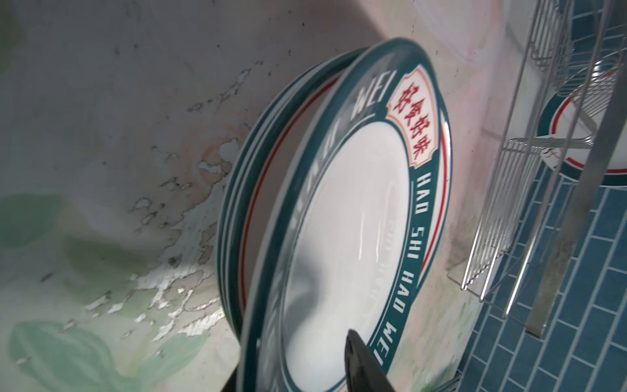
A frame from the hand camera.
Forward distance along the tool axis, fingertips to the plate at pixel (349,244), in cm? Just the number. 5.3
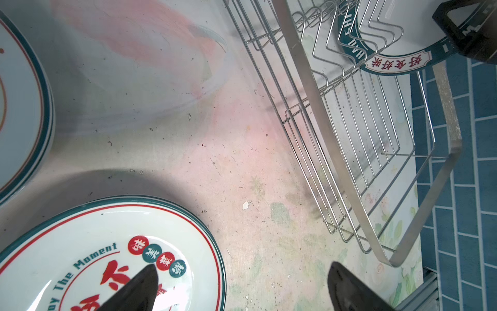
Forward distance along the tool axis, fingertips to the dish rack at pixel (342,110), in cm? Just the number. 30.1
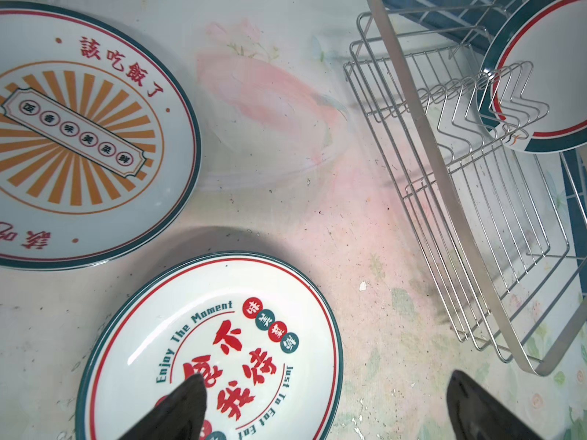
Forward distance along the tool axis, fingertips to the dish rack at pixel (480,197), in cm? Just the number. 34.2
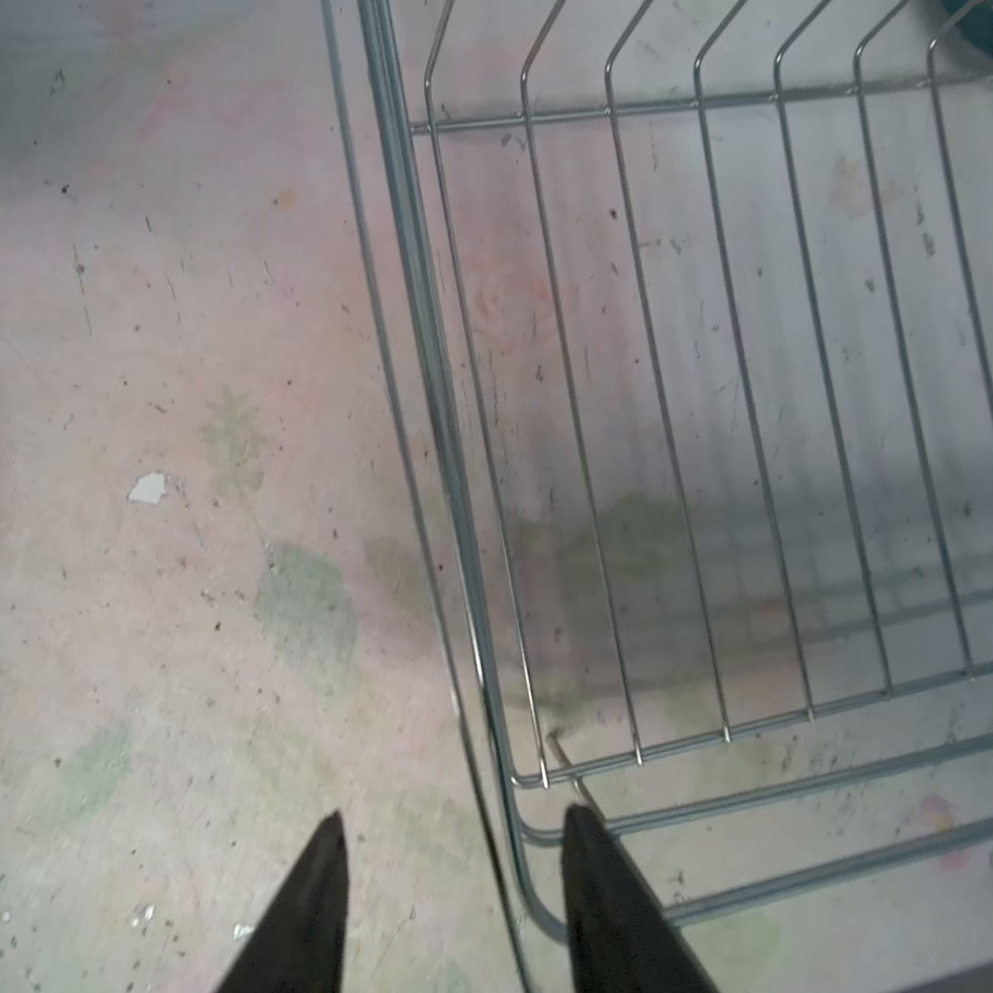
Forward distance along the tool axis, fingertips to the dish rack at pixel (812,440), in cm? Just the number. 14.1
